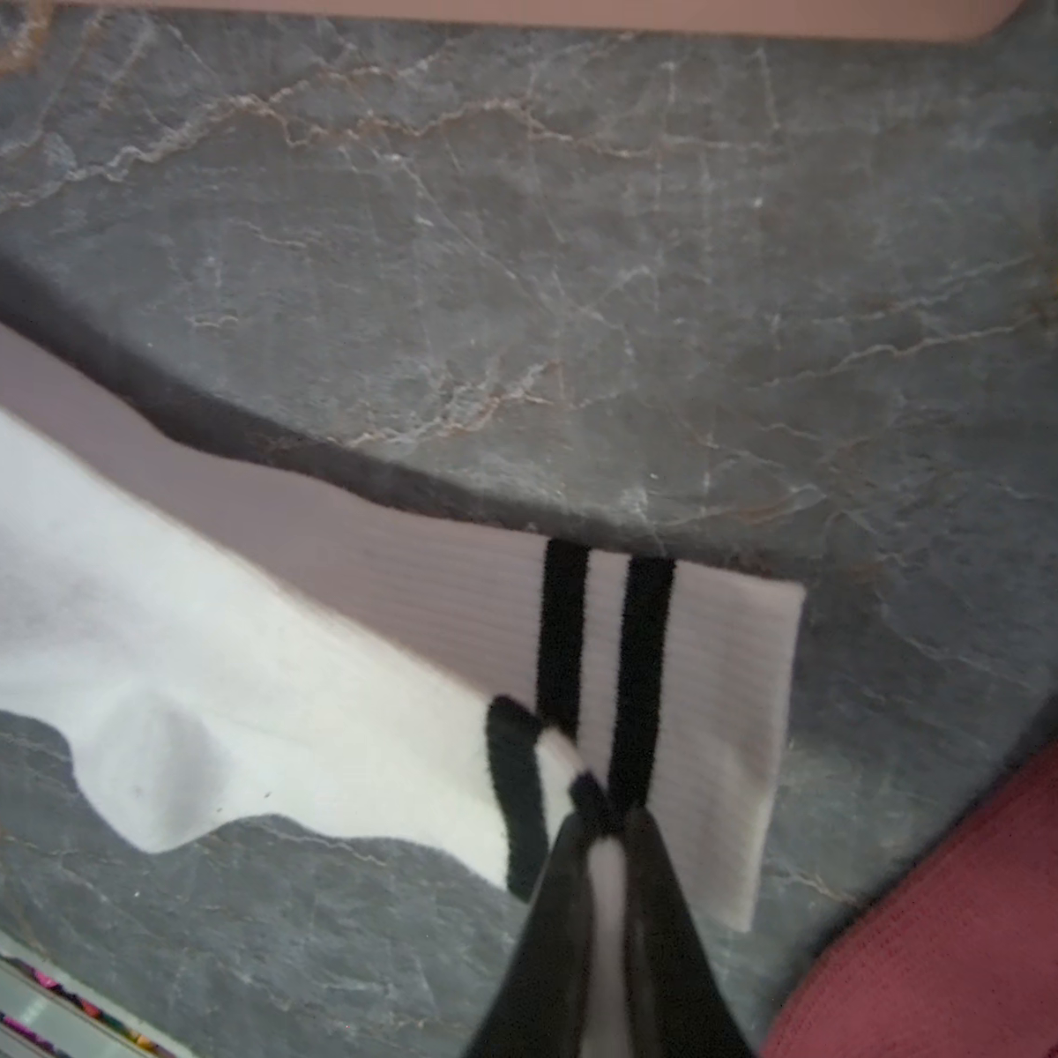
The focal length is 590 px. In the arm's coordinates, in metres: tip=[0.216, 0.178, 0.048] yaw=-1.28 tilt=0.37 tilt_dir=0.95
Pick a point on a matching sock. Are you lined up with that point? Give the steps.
Matching sock: pixel (712, 641)
Spot straight below the gripper: (641, 736)
Offset right in the image ≈ 0.015 m
Offset up in the image ≈ 0.022 m
Image right, in the arm's axes = (cos(yaw), sin(yaw)) = (cos(-1.28), sin(-1.28)) = (0.287, -0.958)
Image up, in the arm's axes = (-sin(yaw), cos(yaw)) = (0.958, 0.287)
Move = offset right × image right + offset up × image up = 0.015 × (0.287, -0.958) + 0.022 × (0.958, 0.287) = (0.025, -0.008) m
Goal = tip + move = (0.216, 0.178) + (0.025, -0.008) = (0.241, 0.170) m
Length of the move = √(0.025² + (-0.008)²) = 0.026 m
Lined up (within 0.02 m)? 0.026 ≥ 0.02, so no
